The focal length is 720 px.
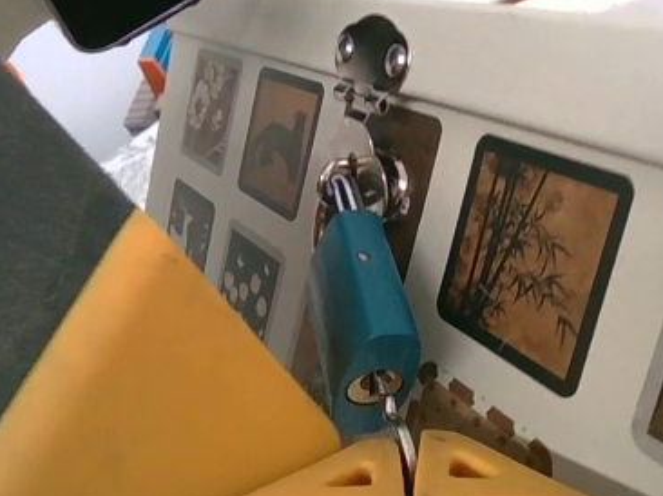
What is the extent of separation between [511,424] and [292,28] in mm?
89

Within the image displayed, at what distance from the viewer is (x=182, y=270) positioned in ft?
0.239

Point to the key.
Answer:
[397,420]

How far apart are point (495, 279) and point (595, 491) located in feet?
0.095

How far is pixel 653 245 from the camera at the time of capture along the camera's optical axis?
0.245 feet

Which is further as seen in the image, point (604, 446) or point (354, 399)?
point (354, 399)

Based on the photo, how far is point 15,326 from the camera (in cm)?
6.8

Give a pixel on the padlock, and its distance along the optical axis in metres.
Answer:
[361, 308], 0.098 metres

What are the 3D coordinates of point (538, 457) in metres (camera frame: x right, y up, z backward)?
(0.025, -0.025, -0.085)

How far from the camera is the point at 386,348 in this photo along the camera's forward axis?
0.311 feet

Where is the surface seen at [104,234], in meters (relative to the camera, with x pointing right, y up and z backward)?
(-0.022, 0.001, -0.071)

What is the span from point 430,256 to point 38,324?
2.17 inches

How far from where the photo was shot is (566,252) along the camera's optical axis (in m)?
0.084

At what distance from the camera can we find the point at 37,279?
7.0 cm

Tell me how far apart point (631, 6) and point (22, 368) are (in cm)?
28.9

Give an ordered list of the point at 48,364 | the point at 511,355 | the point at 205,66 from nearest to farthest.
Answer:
1. the point at 48,364
2. the point at 511,355
3. the point at 205,66

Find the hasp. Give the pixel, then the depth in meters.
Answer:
[370,55], 0.117 meters

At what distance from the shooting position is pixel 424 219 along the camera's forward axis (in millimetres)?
106

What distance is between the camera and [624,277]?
0.254 feet
